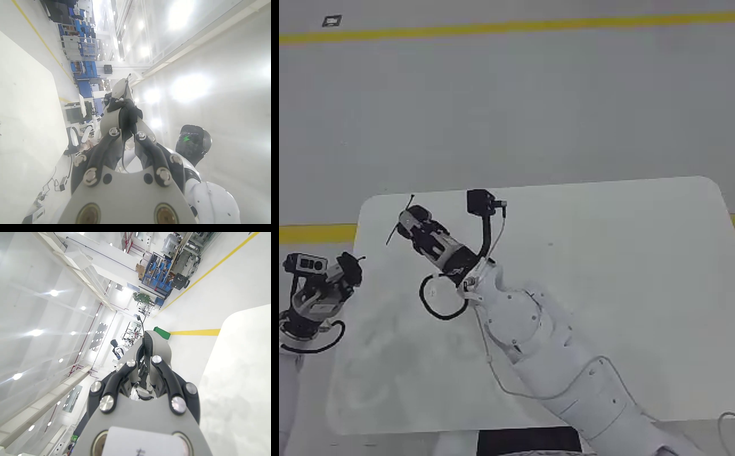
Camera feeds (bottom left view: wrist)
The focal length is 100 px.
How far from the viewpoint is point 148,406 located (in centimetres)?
5.9

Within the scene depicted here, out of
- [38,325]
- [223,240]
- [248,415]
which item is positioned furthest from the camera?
[38,325]

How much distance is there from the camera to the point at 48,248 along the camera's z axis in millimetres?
3320

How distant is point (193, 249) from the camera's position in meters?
3.039

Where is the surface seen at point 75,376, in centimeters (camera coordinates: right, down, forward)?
(-478.6, 273.0, 660.0)

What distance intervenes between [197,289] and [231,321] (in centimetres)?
241.5

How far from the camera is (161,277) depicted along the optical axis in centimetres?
413.6

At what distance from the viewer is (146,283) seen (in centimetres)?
440.4

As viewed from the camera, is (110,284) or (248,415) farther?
(110,284)

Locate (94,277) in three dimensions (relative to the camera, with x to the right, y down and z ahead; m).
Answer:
(-2.766, -3.334, 5.287)

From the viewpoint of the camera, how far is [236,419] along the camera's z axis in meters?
0.247

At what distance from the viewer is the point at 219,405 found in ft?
0.979

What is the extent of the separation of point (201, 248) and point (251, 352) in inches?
163.84

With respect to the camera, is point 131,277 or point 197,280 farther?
point 131,277

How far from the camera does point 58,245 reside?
3387 mm

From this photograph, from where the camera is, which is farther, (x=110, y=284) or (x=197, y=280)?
(x=110, y=284)

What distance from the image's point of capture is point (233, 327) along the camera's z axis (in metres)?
0.365

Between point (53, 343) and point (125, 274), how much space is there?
4.854 meters

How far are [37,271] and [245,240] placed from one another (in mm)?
5595

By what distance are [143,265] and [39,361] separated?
6.356 m

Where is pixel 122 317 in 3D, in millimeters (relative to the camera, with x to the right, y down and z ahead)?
(-1663, -1528, 7354)

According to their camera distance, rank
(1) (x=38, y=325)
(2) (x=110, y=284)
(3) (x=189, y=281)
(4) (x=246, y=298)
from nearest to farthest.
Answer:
(4) (x=246, y=298)
(3) (x=189, y=281)
(1) (x=38, y=325)
(2) (x=110, y=284)

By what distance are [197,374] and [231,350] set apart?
1.126 metres
